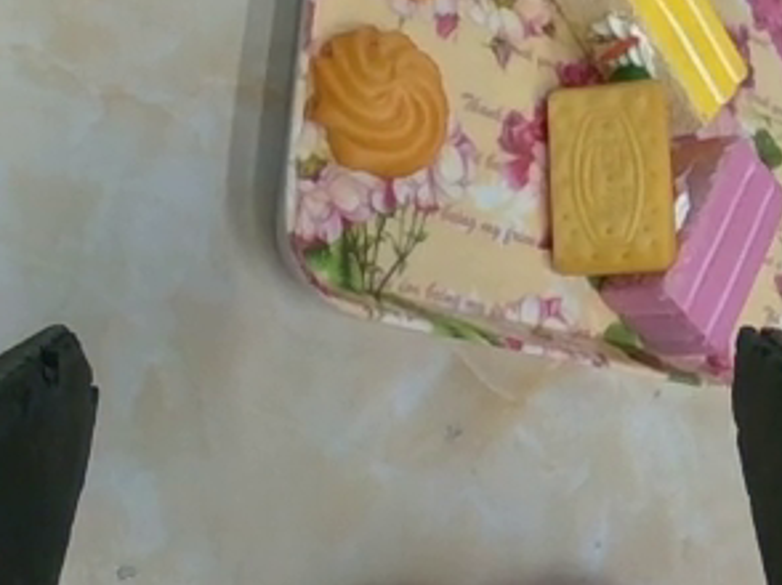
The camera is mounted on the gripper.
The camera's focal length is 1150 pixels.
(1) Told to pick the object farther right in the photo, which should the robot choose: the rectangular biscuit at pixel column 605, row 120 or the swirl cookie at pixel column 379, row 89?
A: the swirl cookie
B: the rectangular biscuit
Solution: B: the rectangular biscuit
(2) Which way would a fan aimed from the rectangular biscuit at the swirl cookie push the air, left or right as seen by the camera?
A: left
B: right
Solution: A: left
